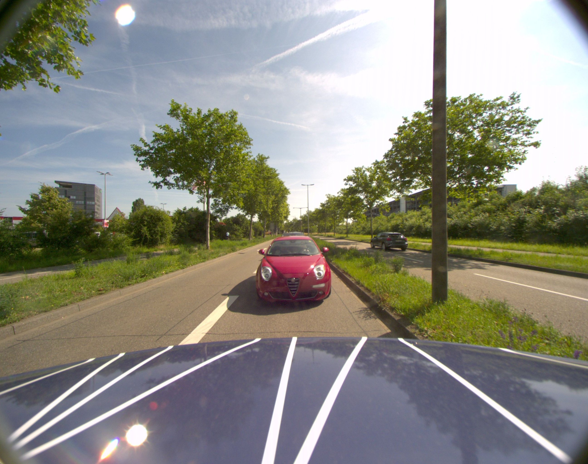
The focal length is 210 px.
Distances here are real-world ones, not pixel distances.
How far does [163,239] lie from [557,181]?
41572 millimetres

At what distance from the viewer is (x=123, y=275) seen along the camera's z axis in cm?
614

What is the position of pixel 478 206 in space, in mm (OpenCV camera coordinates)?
(28251, -4314, 31907)

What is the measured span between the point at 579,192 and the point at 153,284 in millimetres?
35099

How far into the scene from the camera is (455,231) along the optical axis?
2800 centimetres

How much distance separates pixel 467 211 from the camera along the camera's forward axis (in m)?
31.7

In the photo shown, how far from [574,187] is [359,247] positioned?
21.9 meters

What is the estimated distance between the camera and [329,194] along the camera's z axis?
60643mm

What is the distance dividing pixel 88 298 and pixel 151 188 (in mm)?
10616

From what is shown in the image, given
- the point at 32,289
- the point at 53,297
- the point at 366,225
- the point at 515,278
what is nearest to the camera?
the point at 53,297

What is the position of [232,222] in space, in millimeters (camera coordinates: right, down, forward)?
(-15414, -2868, 50575)

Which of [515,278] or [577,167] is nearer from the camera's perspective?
[515,278]

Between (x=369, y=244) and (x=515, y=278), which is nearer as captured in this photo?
(x=515, y=278)

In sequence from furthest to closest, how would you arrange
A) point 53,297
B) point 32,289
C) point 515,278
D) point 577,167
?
point 577,167
point 515,278
point 32,289
point 53,297

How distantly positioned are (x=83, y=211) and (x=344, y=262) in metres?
17.6

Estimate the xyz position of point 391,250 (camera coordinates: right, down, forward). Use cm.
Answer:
(727, 123, 1564)

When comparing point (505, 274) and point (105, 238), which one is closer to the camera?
point (505, 274)

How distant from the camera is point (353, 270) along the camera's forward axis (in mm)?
7122

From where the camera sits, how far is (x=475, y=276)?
7.80 meters

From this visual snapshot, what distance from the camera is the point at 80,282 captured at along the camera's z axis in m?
6.67

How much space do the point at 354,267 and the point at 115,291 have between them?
7.28 meters

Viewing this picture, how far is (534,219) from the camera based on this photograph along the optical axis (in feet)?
63.2

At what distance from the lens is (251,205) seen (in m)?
26.9
